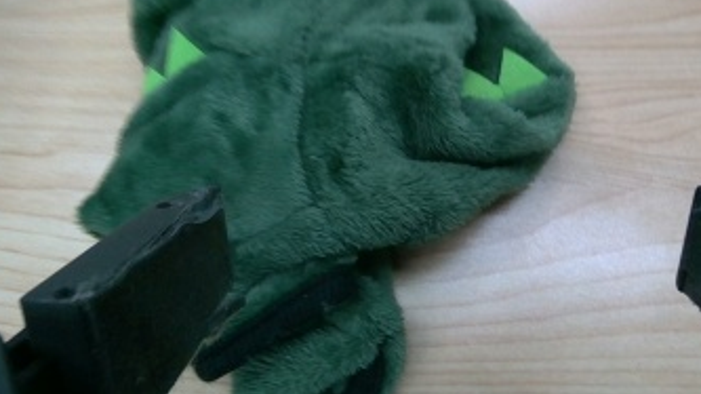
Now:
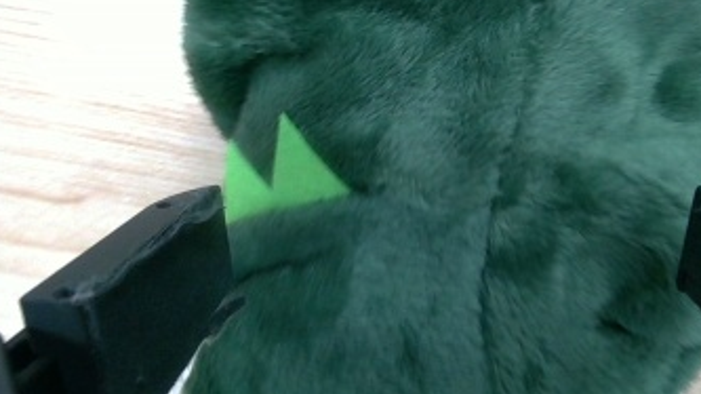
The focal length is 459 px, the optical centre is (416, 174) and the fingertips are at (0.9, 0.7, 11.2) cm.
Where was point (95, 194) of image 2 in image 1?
[63, 148]
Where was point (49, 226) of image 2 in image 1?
[26, 173]
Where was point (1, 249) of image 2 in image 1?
out of view
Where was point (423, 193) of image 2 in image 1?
[253, 51]
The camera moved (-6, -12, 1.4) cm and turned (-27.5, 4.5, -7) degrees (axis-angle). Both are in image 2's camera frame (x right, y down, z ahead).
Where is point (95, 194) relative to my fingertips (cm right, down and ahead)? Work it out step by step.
Same point in image 1: (63, 148)
Lens distortion: small
With the camera's turn undone = (63, 148) rotated by (27.5, -4.5, 7) degrees = (-56, -174)
Disparity in y = -174 − 194 = -368 px
Pixels from centre = -174 − 174 = -348 px
Depth = (focal length × move down − pixels from centre × move ahead) / disparity = (459 × (-12) − (-348) × 1.4) / (-368) = (-5508 − (-487.2)) / (-368) = -5020.8 / (-368) = 13.6 cm
Right of the camera = (x − centre x) × depth / focal length = (95 − 416) × 13.6 / 459 = -9.5 cm
Down from the camera = (y − centre y) × depth / focal length = (194 − 174) × 13.6 / 459 = 0.6 cm
Offset = (right, down, depth) − fingertips = (-9.5, 0.6, 13.6) − (0.9, 0.7, 11.2) = (-10.4, -0.1, 2.4) cm
Would closing now pinch that exact spot? no
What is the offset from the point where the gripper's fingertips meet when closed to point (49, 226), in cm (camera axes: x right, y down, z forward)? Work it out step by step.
Same point in image 1: (26, 173)
Lens distortion: small
With the camera's turn undone = (26, 173) rotated by (27.5, -4.5, 7) degrees = (-96, -144)
Disparity in y = -144 − 226 = -370 px
Pixels from centre = -144 − 174 = -318 px
Depth = (focal length × move down − pixels from centre × move ahead) / disparity = (459 × (-12) − (-318) × 1.4) / (-370) = (-5508 − (-445.2)) / (-370) = -5062.8 / (-370) = 13.7 cm
Right of the camera ≈ -11.1 cm
Down from the camera ≈ 1.6 cm
Offset = (right, down, depth) − fingertips = (-11.1, 1.6, 13.7) − (0.9, 0.7, 11.2) = (-12.0, 0.9, 2.5) cm
Would closing now pinch that exact spot? no
